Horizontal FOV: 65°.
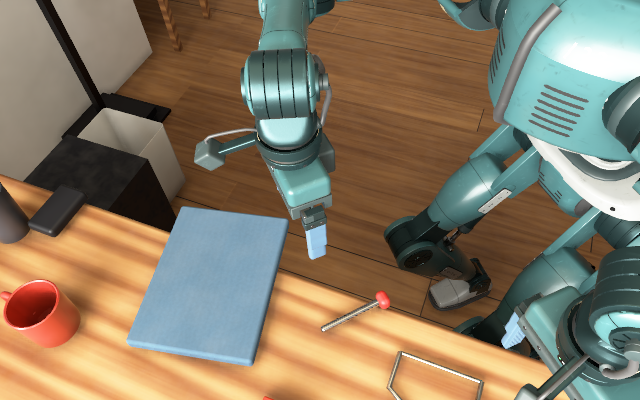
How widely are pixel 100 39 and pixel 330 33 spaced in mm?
1033

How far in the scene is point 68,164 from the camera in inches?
54.87

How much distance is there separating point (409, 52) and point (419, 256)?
1.404 metres

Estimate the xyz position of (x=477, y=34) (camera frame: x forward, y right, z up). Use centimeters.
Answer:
(238.6, 74.4, 78.2)

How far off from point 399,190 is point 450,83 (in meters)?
0.637

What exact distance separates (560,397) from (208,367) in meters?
0.506

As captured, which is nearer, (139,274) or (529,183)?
(139,274)

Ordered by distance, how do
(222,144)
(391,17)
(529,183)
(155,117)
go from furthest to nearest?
1. (391,17)
2. (155,117)
3. (529,183)
4. (222,144)

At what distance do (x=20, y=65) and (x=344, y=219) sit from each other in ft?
4.153

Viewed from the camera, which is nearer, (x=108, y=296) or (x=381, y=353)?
(x=381, y=353)

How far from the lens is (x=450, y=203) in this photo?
44.24 inches

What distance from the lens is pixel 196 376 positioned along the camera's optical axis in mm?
748

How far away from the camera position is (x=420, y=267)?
4.124 feet

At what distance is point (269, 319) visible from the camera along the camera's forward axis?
31.34 inches

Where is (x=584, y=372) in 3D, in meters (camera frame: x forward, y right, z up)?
(0.396, 0.207, -0.135)

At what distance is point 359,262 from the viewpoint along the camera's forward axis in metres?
1.690

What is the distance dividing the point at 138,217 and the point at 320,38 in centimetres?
139.4

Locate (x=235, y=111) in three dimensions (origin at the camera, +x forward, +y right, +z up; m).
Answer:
(2.153, -0.360, 0.377)

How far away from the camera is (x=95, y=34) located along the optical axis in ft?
6.766

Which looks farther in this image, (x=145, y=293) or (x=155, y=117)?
(x=155, y=117)

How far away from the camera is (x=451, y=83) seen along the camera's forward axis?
2.192 meters

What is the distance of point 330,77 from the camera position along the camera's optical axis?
2254 millimetres

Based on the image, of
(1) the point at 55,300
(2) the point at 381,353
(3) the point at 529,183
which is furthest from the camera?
(3) the point at 529,183
